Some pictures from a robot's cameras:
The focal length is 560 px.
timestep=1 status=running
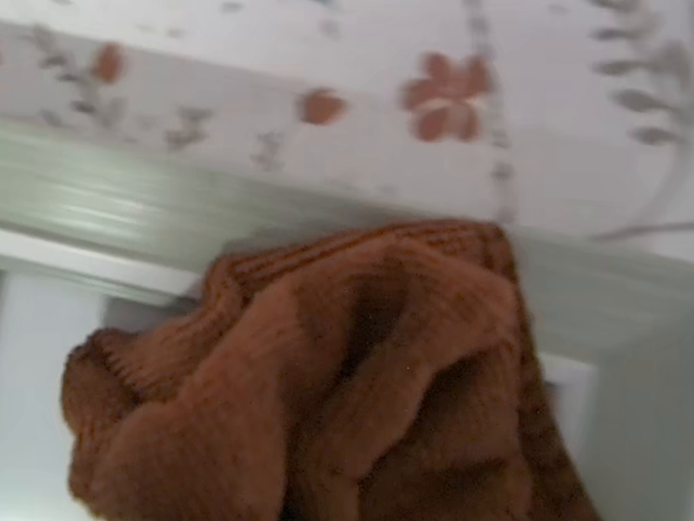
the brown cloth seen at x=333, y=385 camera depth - 9 centimetres
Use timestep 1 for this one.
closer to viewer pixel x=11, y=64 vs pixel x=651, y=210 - Pixel x=11, y=64
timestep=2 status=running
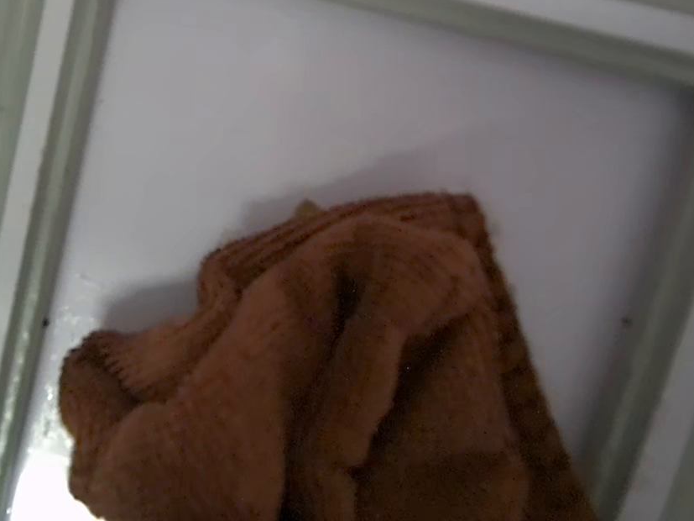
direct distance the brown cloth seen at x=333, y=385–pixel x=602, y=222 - 5 centimetres
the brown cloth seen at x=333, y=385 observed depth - 9 centimetres
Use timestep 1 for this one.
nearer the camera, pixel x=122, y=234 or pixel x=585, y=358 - Pixel x=122, y=234
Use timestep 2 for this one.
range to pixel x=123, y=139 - 10 centimetres
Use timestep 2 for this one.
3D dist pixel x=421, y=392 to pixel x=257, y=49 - 6 centimetres
